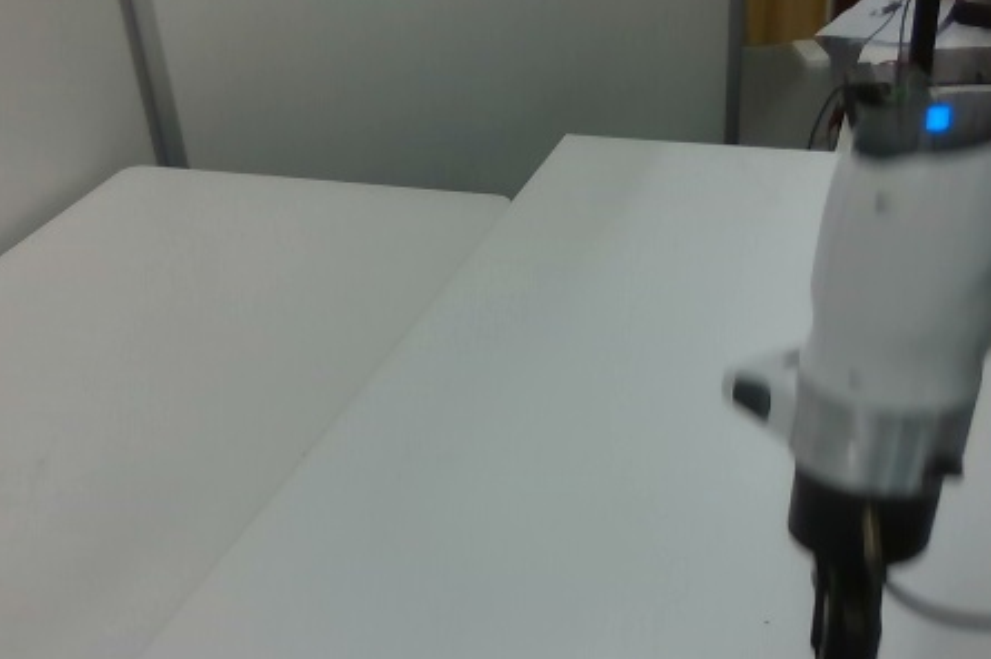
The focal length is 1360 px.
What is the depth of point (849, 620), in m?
0.695
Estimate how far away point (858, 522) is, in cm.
68.6
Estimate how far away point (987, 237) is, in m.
0.597
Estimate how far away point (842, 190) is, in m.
0.613
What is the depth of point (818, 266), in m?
0.641
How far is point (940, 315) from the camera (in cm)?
61.1
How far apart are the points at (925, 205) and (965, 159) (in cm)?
2.5
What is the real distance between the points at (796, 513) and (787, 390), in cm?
7.0
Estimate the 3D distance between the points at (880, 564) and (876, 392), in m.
0.104
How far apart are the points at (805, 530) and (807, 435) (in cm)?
5.9
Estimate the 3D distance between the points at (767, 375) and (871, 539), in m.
0.100
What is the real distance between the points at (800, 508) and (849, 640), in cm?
7.3
